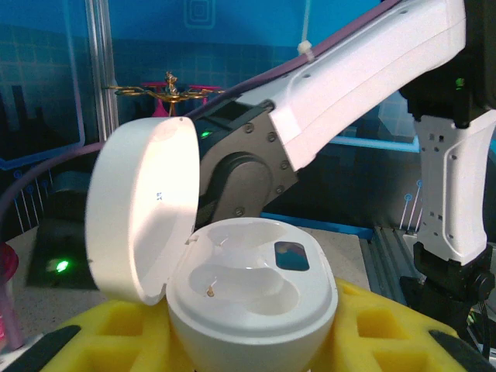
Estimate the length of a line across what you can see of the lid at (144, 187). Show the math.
Actual size ≈ 4.0 cm
Opposite edges: (127, 300), (155, 117)
Size in the image = √((155 - 127)² + (300 - 117)²) = 185 px
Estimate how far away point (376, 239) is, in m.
0.716
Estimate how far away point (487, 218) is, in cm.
66.8
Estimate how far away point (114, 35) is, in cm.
75.0
